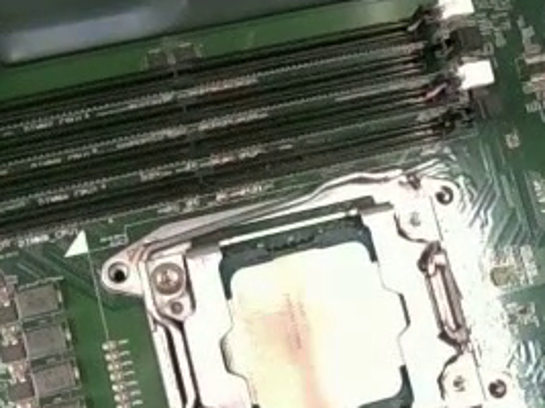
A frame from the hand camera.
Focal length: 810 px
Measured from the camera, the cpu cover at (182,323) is 21.5 centimeters away.
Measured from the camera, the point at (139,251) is 21.8 centimeters away.
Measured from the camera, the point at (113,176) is 22.1 centimeters away.
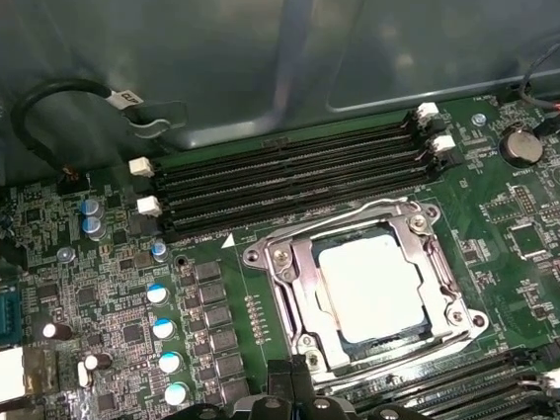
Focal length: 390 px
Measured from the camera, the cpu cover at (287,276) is 17.8 centimeters away.
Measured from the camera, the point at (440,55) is 19.3 centimeters away.
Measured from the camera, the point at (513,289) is 19.2 centimeters away.
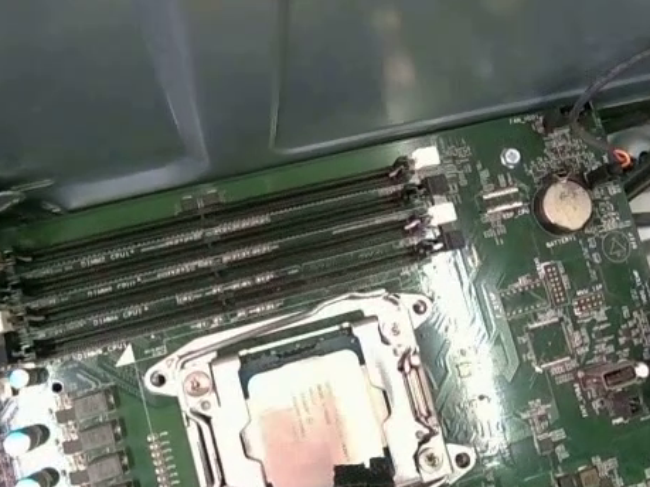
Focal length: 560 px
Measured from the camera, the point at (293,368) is 18.6 centimeters away.
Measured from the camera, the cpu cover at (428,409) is 19.2 centimeters away.
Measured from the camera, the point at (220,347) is 18.9 centimeters away.
